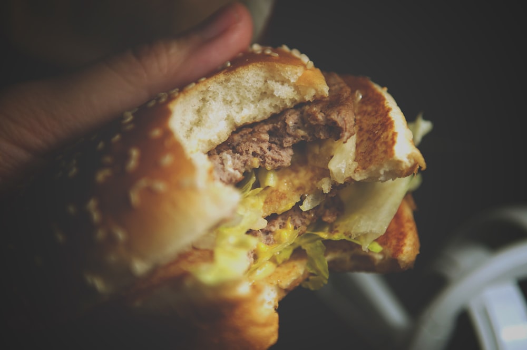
Input: How far is point 503,259 from where the picture was taken (cm)?
Output: 13.9cm
Input: What is the direct line distance between the beef patty @ 285,134 and the top bun @ 146,182 (cm)?
Output: 4.5cm
Input: Camera distance of the top bun @ 146,182 (cm)?
Output: 8.7cm
Input: Estimate how far point 53,106 lies from point 499,289 in the physical scene. Answer in cm.
Output: 17.3cm
